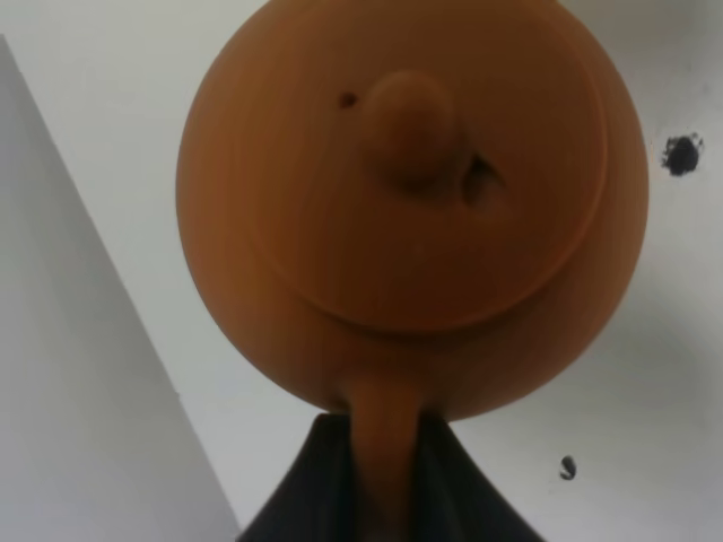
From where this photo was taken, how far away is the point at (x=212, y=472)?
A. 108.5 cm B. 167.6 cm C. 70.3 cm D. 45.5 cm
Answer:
D
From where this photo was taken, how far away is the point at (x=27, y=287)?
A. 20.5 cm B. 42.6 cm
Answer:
B
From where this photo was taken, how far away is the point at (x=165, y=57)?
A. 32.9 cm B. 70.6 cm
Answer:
A
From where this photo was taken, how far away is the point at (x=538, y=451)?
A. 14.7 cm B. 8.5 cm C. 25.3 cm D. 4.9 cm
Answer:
C
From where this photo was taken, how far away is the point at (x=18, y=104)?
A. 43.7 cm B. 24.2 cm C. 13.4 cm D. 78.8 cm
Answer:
A
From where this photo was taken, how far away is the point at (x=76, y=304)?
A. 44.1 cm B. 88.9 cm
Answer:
A
